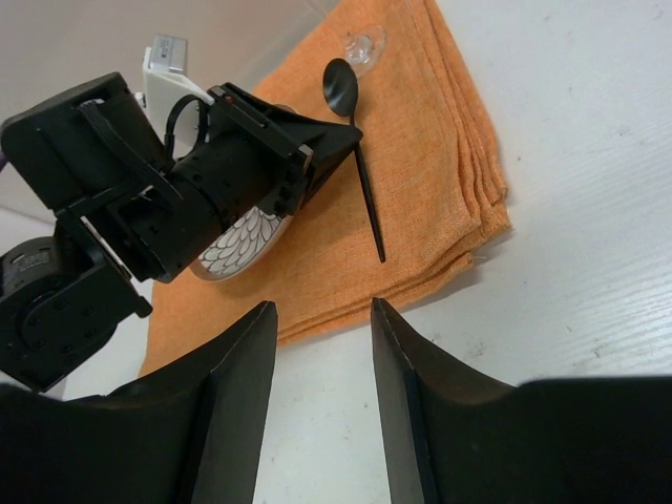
**Check the distance from my fingertips to the spoon at 357,158. [meters]**
0.247 meters

**Are my fingertips within 0.094 meters of the cloth at 420,189?**
no

